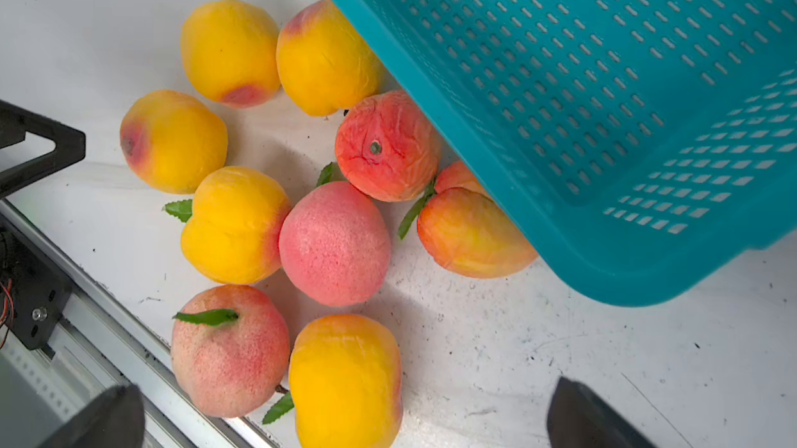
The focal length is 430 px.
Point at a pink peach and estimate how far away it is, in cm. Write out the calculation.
Location: (335, 246)
Opposite edges: (291, 210), (382, 281)
Apparent size = √((382 − 291)² + (281 − 210)²) = 115 px
True size ≈ 7.2 cm
Depth = focal length × true size / apparent size = 430 × 7.2 / 115 = 26.9 cm
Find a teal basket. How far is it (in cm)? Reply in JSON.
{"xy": [676, 32], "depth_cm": 27.9}
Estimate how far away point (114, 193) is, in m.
0.41
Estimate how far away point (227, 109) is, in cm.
38.7
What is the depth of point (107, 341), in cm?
38.2
